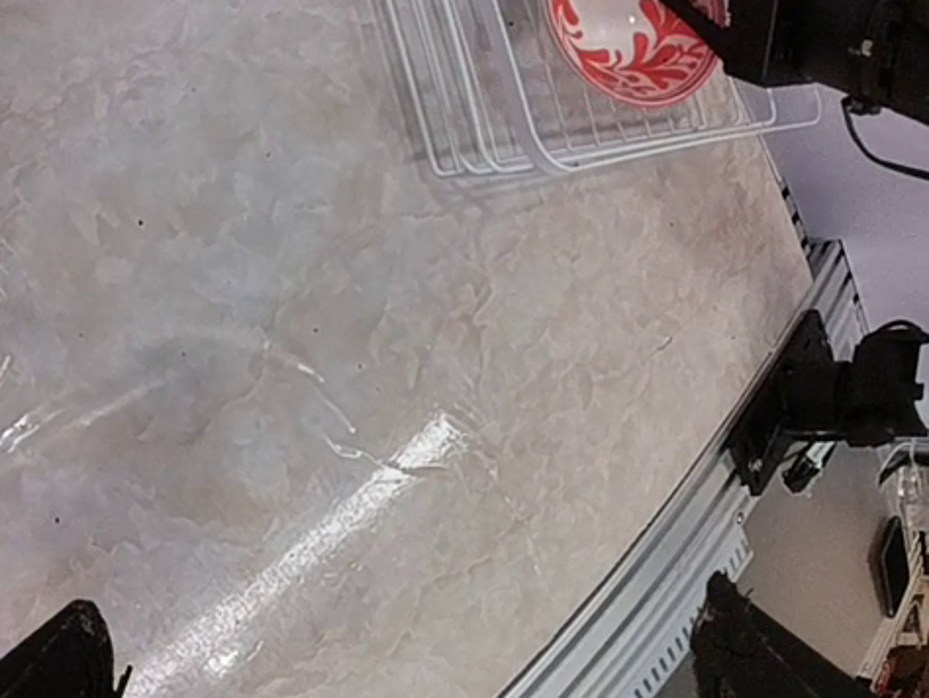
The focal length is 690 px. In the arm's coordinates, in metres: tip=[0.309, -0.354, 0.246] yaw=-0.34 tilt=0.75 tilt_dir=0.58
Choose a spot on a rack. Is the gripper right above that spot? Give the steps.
Rack: pixel (479, 118)
Where the gripper would land: (143, 466)
Offset right in the picture ≈ 0.193 m
Offset up in the picture ≈ 0.196 m
Picture right, in the arm's axes = (cos(yaw), sin(yaw)) = (cos(-0.34), sin(-0.34)) = (0.943, -0.333)
Picture up, in the arm's axes = (-sin(yaw), cos(yaw)) = (0.333, 0.943)
Move = offset right × picture right + offset up × picture up = 0.193 × (0.943, -0.333) + 0.196 × (0.333, 0.943) = (0.247, 0.121) m
New position = tip + move = (0.309, -0.354) + (0.247, 0.121) = (0.556, -0.233) m
Distance to move = √(0.247² + 0.121²) = 0.275 m
Lined up (within 0.02 m)? 0.275 ≥ 0.02, so no
